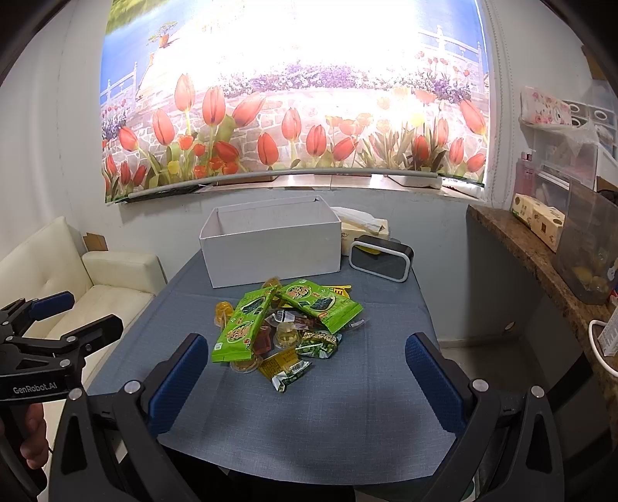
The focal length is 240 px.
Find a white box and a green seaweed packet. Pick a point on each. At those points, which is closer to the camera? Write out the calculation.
White box: pixel (250, 243), depth ~ 45.2 cm
Green seaweed packet: pixel (235, 342), depth ~ 29.5 cm
Comparison: 29.5 < 45.2
Answer: green seaweed packet
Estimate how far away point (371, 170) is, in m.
0.652
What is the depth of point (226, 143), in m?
0.623
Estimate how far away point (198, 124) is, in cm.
58.8
